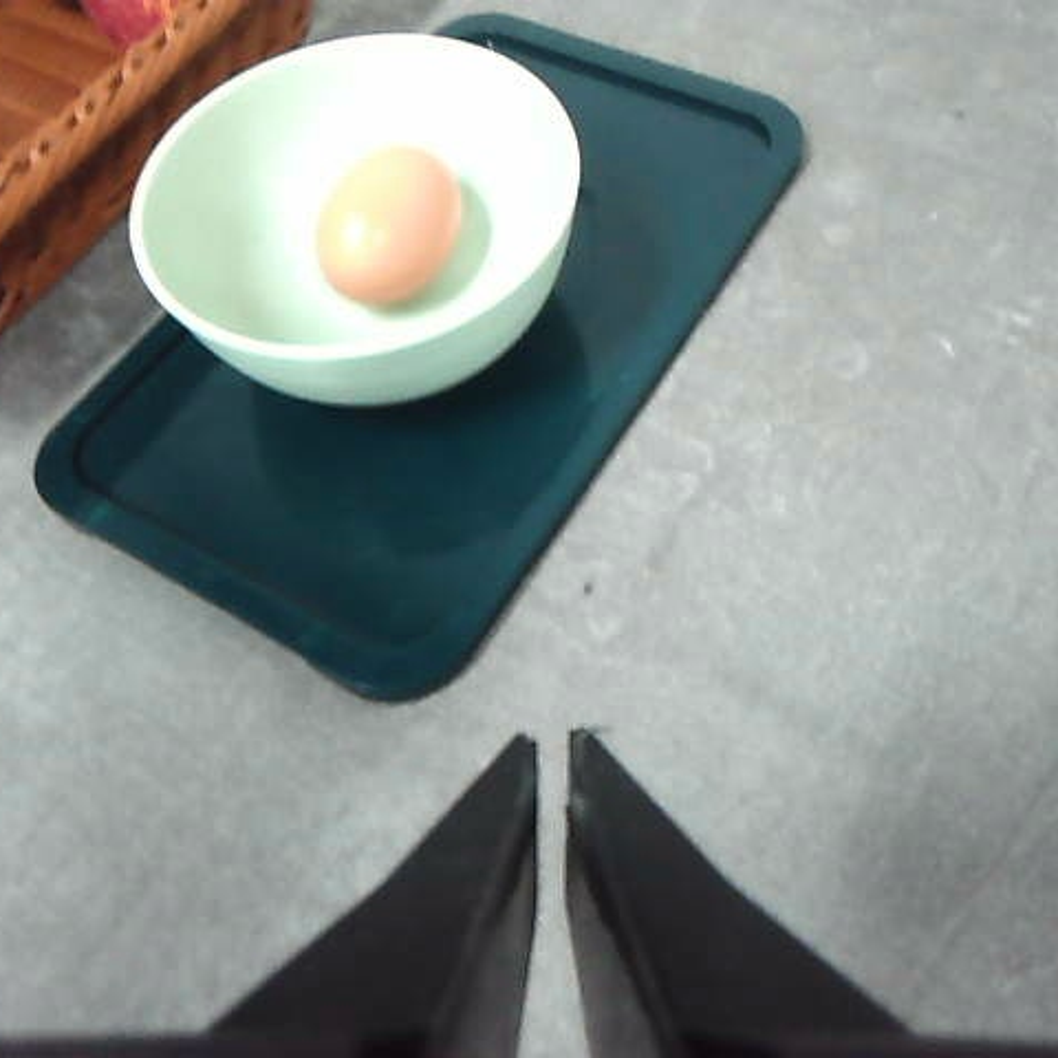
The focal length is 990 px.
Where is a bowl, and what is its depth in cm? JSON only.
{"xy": [234, 186], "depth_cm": 32.5}
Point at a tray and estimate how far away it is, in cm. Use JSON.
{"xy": [366, 534], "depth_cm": 30.5}
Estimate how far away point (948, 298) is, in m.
0.34
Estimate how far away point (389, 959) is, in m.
0.07
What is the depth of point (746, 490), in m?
0.31
